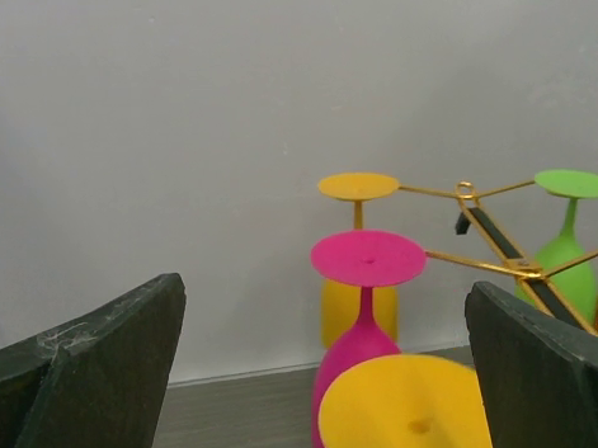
Q: Checking: how far is the spot at pixel (27, 159) from my camera right now? Report lengths in centimetres.
A: The spot at pixel (27, 159) sits 54.8 cm from the camera.
Q: What's the range from the camera to the spot at pixel (246, 388)? Report lengths in centimetres.
A: Measured from the camera, the spot at pixel (246, 388) is 63.7 cm away.
Q: is the spot at pixel (571, 446) behind the spot at pixel (50, 26) depth-wise
A: No
Q: What's the range from the camera to the spot at pixel (368, 187)? Report lengths in centimetres.
A: From where the picture was taken, the spot at pixel (368, 187) is about 45.2 cm away.
Q: Work out how far the spot at pixel (179, 3) is from the camera's viewpoint. Report lengths in centimetres.
A: The camera sees the spot at pixel (179, 3) at a depth of 50.0 cm.
